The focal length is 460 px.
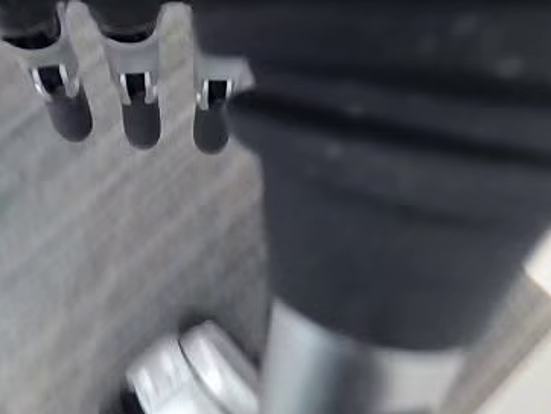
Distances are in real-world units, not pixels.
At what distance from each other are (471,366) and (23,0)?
72.0 cm

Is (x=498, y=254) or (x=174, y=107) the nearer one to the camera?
(x=498, y=254)

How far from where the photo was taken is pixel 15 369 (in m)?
0.495

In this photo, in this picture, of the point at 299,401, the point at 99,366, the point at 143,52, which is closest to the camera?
the point at 299,401

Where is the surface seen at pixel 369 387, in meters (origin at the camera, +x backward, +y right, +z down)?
(-0.114, 0.022, 0.042)

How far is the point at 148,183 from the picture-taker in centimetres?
55.5

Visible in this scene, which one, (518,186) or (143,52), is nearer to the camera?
(518,186)

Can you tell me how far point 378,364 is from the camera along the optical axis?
0.360 ft

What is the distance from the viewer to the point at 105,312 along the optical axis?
52.2 cm

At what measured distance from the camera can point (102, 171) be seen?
54.5cm

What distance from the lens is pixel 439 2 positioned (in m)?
0.072

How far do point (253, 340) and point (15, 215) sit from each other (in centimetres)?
32.1

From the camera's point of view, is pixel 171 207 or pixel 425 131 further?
pixel 171 207

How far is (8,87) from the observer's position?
0.535 m

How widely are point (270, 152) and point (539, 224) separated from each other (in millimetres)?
49

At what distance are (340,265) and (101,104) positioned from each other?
1.748 ft

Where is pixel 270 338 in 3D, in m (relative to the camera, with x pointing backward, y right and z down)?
(-0.126, -0.001, 0.035)

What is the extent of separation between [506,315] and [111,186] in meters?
0.571

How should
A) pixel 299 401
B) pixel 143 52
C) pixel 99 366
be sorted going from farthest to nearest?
pixel 99 366 → pixel 143 52 → pixel 299 401

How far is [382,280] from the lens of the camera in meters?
0.099

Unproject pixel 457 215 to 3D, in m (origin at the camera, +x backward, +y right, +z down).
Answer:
(-0.087, 0.032, 0.001)

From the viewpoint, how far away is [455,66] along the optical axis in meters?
0.076

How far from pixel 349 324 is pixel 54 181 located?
513 mm
